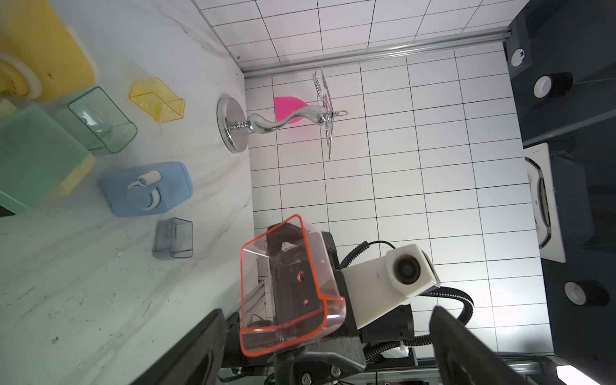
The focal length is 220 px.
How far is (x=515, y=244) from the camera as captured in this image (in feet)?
2.230

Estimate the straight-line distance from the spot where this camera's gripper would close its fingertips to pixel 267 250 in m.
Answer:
0.064

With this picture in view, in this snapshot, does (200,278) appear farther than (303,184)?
No

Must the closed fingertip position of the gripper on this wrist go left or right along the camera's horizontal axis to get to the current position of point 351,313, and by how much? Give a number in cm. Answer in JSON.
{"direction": "right", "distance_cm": 2.8}

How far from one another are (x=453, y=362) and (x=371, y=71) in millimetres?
856

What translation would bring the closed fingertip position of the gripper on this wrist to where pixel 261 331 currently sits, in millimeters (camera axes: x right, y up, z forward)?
(-33, -23, 28)

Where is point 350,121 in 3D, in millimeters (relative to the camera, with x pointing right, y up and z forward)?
(115, 243, 777)

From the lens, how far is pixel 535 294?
65.7 cm

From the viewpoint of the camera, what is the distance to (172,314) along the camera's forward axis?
0.375 m

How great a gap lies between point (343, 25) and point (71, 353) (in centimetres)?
83.7

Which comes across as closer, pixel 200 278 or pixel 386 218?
pixel 200 278

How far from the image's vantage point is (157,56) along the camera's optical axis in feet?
1.287

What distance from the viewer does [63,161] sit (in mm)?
196

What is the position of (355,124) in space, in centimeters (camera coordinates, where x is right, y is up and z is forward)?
(13.3, 23.2, 77.4)

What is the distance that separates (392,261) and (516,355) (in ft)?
2.623

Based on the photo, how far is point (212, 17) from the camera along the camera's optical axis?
1.908ft

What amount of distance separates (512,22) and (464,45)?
0.464 ft

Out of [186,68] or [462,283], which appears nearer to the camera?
[186,68]

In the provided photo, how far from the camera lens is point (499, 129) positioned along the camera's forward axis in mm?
720

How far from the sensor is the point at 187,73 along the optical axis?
1.561 feet

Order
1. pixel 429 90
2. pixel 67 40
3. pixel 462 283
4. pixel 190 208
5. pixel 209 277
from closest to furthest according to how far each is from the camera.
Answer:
pixel 67 40, pixel 190 208, pixel 209 277, pixel 462 283, pixel 429 90

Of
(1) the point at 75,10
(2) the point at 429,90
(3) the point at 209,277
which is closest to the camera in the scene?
(1) the point at 75,10

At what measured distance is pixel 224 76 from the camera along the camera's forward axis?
647mm

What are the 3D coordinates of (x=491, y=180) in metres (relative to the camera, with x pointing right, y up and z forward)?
(0.559, 0.040, 0.706)

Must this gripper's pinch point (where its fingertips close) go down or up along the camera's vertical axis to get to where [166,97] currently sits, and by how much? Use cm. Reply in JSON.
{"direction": "up", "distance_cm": 19.4}

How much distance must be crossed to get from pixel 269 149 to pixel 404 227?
544mm

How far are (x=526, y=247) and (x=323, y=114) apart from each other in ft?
2.410
